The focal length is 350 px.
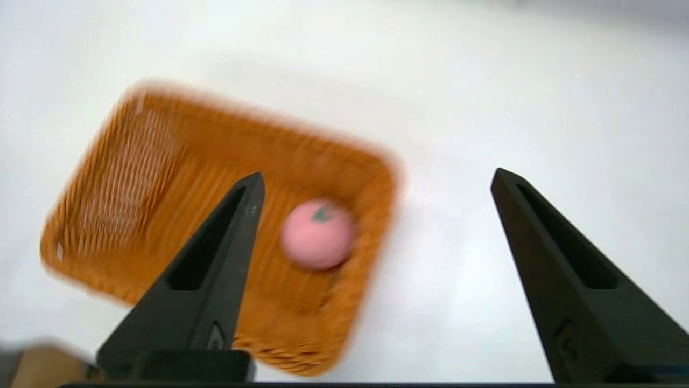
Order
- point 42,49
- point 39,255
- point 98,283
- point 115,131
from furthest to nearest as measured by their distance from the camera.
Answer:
1. point 42,49
2. point 39,255
3. point 115,131
4. point 98,283

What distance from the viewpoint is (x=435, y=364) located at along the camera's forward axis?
1.033ft

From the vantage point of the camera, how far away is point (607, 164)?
37.7cm

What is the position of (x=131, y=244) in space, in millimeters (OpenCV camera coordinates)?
(-230, 52, 373)

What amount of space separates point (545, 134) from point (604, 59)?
0.143 metres

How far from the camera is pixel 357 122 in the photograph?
424 mm

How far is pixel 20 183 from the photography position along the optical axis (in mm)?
430

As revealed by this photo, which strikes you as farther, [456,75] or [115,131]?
[456,75]

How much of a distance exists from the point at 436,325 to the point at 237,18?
0.494 meters

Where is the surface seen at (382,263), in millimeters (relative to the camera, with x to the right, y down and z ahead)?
(39, 68, 354)

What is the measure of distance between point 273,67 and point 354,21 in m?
0.134

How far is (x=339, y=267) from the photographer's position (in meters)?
0.355

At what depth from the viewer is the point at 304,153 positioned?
1.120ft

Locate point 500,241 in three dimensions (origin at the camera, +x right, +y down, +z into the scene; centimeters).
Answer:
(15.9, 4.6, 35.4)

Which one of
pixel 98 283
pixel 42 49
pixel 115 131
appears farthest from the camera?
pixel 42 49

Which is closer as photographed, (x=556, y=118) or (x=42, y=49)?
(x=556, y=118)

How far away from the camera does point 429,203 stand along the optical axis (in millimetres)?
376

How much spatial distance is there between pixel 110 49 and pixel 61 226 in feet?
1.076

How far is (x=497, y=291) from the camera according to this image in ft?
1.098

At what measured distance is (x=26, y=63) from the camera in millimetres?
514

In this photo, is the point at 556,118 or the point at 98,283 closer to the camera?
the point at 98,283

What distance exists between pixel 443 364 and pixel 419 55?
14.49 inches

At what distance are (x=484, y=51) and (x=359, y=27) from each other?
172 mm
